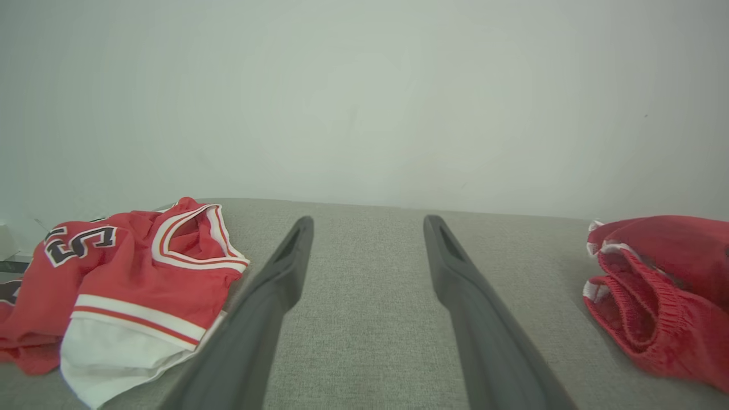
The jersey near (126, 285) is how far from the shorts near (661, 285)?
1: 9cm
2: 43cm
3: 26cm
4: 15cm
2
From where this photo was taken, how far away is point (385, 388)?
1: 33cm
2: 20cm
2
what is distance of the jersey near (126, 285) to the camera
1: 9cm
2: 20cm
2
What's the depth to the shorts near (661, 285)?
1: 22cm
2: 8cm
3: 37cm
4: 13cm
1
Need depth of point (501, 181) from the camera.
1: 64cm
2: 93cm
1
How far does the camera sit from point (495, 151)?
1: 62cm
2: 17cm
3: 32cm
1
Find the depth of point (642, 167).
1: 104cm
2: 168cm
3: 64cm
3
